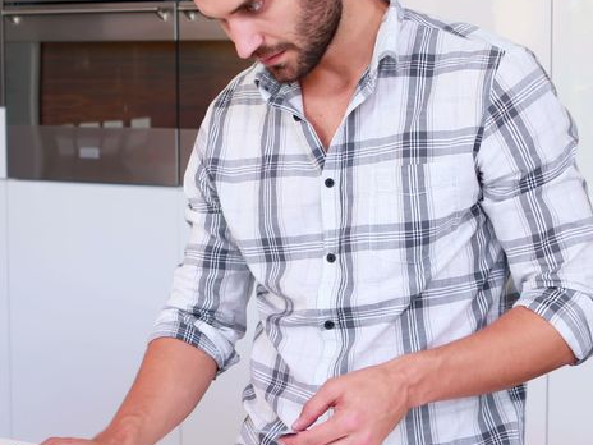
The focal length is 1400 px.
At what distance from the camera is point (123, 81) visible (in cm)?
370

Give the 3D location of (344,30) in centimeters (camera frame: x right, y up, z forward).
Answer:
(6, 24, 176)

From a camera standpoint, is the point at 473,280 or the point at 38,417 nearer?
the point at 473,280

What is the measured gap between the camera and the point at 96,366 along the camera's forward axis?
145 inches

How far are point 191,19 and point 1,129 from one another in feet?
2.28

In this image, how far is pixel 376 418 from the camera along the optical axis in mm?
1491

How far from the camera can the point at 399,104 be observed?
1.74m

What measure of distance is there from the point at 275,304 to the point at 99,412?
200cm

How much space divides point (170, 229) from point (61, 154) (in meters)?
0.41

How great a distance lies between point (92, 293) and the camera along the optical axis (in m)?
3.68

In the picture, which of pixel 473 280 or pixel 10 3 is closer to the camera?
pixel 473 280

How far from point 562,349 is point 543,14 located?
1.51m

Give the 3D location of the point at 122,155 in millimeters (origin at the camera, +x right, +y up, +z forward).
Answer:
(-455, 175, 3636)

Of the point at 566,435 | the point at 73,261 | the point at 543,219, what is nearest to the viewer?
the point at 543,219

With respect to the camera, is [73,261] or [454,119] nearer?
[454,119]

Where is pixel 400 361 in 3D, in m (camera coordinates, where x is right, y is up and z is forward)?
(0.12, -0.15, 1.56)

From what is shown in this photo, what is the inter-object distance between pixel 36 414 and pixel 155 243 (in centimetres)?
64

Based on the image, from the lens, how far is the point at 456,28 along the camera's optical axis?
5.82 ft

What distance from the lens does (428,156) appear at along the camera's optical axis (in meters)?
1.72

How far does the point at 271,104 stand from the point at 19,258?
2.15 metres

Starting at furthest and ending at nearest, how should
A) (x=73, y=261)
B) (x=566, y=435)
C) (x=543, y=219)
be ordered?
1. (x=73, y=261)
2. (x=566, y=435)
3. (x=543, y=219)

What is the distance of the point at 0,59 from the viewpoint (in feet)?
12.6

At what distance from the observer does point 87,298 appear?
3.69 metres
